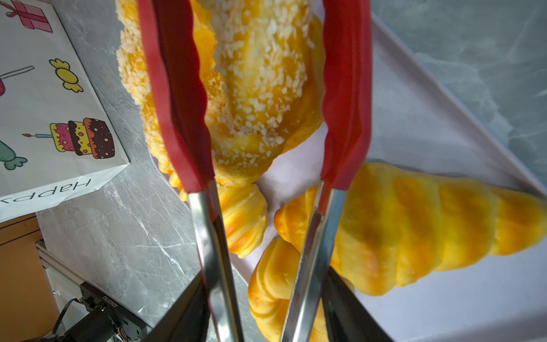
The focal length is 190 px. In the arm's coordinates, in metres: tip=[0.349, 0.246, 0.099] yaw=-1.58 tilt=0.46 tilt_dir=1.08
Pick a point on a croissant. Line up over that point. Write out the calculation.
Croissant: at (420, 223)
Where the gripper would land: (296, 225)
Error right in the image ≈ 0.068 m
Error up in the image ≈ 0.022 m
Image right, in the arm's axes = (cos(yaw), sin(yaw)) = (cos(-1.58), sin(-1.58)) = (-0.009, -1.000)
Image up, in the arm's axes = (-sin(yaw), cos(yaw)) = (1.000, -0.009)
Move = error right × image right + error up × image up = 0.068 × (-0.009, -1.000) + 0.022 × (1.000, -0.009) = (0.021, -0.068) m
New position = tip + move = (0.349, 0.246) + (0.021, -0.068) = (0.370, 0.178) m
Length of the move = √(0.021² + (-0.068)²) = 0.071 m
Lined up to begin with (within 0.02 m)? 0.071 ≥ 0.02, so no
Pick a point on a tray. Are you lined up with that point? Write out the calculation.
Tray: at (485, 302)
Where the gripper would land: (296, 225)
Error right in the image ≈ 0.127 m
Error up in the image ≈ -0.045 m
Image right, in the arm's axes = (cos(yaw), sin(yaw)) = (cos(-1.58), sin(-1.58)) = (-0.009, -1.000)
Image up, in the arm's axes = (-sin(yaw), cos(yaw)) = (1.000, -0.009)
Move = error right × image right + error up × image up = 0.127 × (-0.009, -1.000) + (-0.045) × (1.000, -0.009) = (-0.046, -0.127) m
New position = tip + move = (0.349, 0.246) + (-0.046, -0.127) = (0.303, 0.119) m
Length of the move = √((-0.046)² + (-0.127)²) = 0.135 m
Lined up (within 0.02 m)? 0.135 ≥ 0.02, so no
